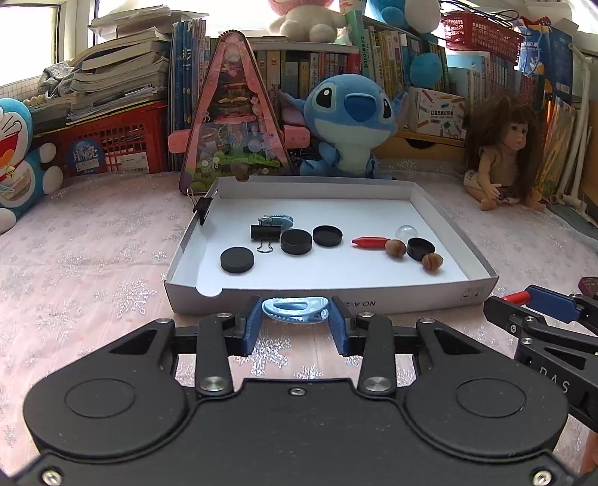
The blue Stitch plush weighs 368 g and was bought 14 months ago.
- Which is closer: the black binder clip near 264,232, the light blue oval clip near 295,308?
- The light blue oval clip.
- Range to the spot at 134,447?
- Approximately 34 millimeters.
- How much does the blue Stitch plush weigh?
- 368 g
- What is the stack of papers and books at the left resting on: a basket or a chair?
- Basket
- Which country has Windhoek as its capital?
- Windhoek is the capital of Namibia.
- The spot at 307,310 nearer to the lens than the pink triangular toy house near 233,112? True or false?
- True.
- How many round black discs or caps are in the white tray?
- Four of them
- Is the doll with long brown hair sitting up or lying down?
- The doll is sitting up.
